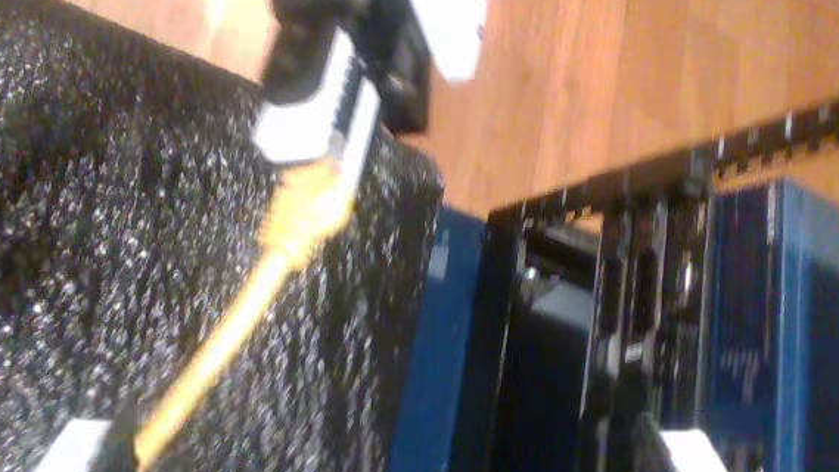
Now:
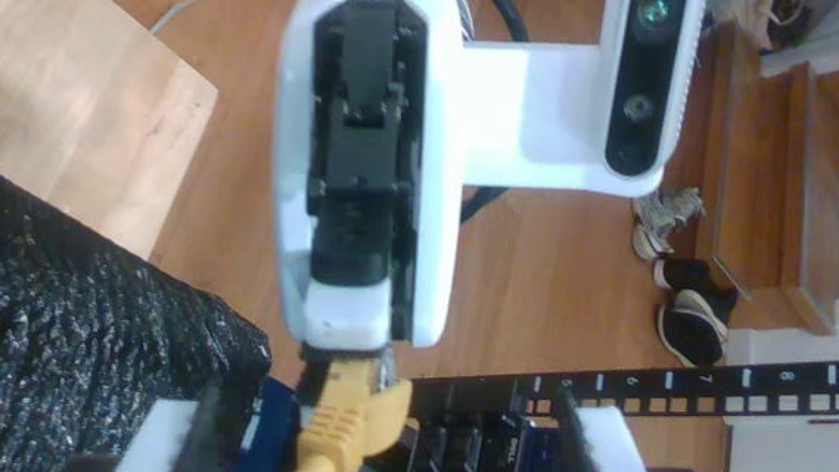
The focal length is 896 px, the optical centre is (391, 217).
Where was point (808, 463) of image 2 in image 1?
out of view
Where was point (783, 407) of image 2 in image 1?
out of view
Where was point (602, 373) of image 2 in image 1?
[788, 114]
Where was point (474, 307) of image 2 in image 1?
hidden
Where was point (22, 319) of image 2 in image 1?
[191, 163]
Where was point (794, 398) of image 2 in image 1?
out of view
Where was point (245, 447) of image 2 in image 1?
[436, 272]
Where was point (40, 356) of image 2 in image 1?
[215, 195]
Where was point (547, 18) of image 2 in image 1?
out of view
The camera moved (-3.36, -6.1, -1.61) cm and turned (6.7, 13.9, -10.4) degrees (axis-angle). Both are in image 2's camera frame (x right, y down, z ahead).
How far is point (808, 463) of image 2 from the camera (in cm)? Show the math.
Same point in image 1: out of view, so can't triangulate
Depth by eye ≈ 332.3 cm
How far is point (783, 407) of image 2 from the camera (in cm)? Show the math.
Same point in image 1: out of view, so can't triangulate
Depth by eye ≈ 48.4 cm
